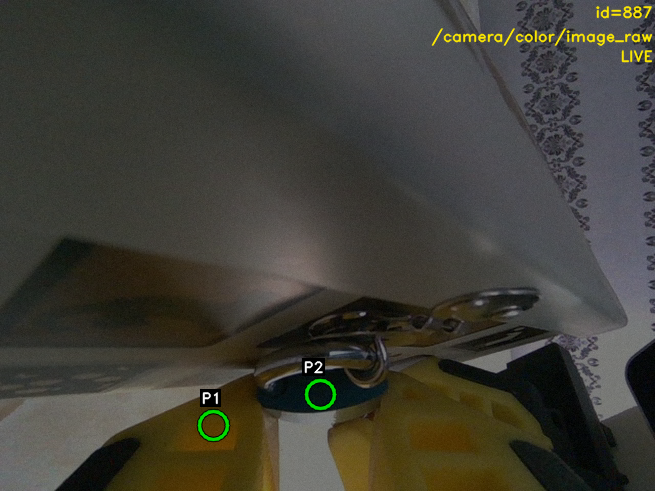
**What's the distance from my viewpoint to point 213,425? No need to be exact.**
0.07 meters

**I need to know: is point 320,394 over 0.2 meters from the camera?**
no

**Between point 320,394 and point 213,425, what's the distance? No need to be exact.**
0.02 meters

